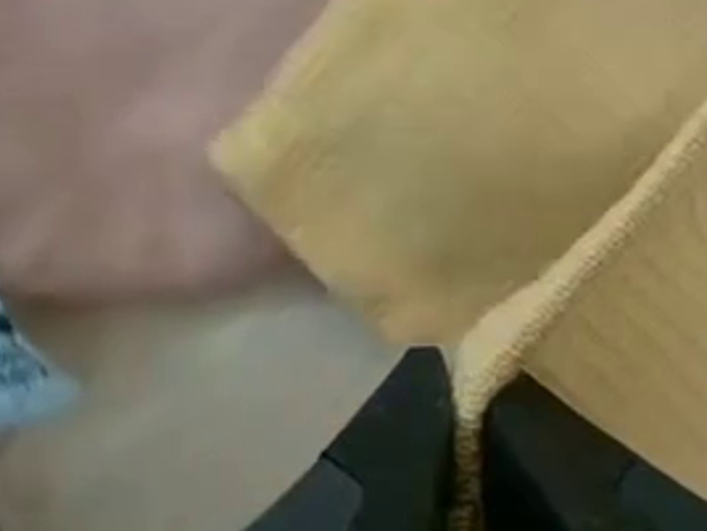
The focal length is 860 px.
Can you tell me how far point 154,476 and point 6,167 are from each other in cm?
9.1

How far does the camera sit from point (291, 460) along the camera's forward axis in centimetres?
20.3

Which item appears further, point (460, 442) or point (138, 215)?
point (138, 215)

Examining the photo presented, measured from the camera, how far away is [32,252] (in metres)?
0.225

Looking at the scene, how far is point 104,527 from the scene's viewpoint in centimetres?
21.8

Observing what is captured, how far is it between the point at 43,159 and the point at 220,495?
0.098 metres

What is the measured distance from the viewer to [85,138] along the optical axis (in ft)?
0.733

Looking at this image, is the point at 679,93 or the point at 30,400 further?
the point at 30,400

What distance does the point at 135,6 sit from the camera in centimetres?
22.0

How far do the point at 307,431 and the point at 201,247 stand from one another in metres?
0.051

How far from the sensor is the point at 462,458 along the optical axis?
9.0 centimetres

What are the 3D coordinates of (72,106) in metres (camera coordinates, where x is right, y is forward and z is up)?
(-0.074, 0.225, 0.042)

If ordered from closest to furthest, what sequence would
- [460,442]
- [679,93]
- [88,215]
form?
[460,442], [679,93], [88,215]

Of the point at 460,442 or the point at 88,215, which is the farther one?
the point at 88,215

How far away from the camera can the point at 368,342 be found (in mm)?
199

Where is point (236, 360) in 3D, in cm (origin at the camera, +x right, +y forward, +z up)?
(-2.8, 20.9, -2.3)

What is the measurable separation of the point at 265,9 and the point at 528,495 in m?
0.164

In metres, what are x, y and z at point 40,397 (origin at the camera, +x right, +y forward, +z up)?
(-0.081, 0.225, -0.034)

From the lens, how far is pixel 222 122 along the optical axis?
0.212m

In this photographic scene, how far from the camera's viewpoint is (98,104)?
0.731 feet

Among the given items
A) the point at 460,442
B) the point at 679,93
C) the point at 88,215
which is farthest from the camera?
the point at 88,215

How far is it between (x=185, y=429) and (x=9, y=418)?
5.2 centimetres

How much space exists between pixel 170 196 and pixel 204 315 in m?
0.031
